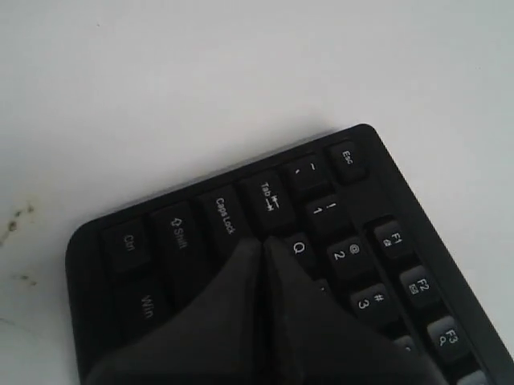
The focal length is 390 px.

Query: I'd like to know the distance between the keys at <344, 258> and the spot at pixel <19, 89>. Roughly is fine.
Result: about 177mm
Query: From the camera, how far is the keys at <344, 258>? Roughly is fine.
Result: about 151mm
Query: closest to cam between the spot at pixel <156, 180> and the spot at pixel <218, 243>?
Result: the spot at pixel <218, 243>
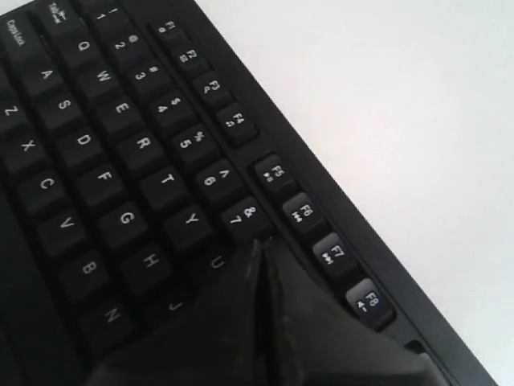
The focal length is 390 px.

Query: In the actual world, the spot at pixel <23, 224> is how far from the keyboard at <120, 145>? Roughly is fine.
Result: about 45mm
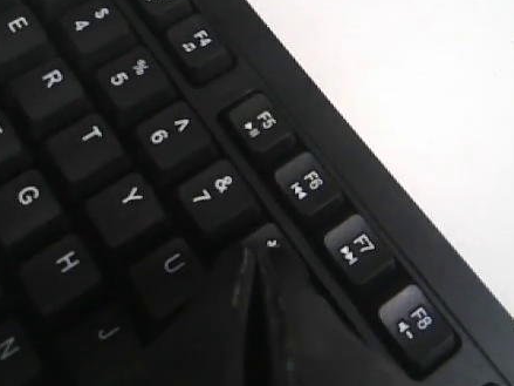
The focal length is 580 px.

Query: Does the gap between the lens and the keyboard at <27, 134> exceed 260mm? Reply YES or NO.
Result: NO
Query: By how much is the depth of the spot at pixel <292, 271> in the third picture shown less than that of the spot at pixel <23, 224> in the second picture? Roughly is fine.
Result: 42mm
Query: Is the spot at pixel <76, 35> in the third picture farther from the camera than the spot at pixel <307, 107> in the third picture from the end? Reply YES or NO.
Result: NO
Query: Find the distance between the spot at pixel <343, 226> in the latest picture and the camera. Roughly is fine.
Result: about 132mm
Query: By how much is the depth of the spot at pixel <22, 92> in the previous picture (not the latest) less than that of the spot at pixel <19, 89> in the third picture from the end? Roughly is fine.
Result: 33mm
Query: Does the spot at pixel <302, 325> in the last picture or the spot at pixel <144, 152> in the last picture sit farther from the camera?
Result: the spot at pixel <144, 152> in the last picture
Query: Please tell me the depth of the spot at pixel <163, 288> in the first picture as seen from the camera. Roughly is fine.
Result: about 146mm
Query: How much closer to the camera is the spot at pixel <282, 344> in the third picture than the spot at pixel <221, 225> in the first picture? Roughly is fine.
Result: 75mm
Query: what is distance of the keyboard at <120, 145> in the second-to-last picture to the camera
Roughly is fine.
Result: about 156mm
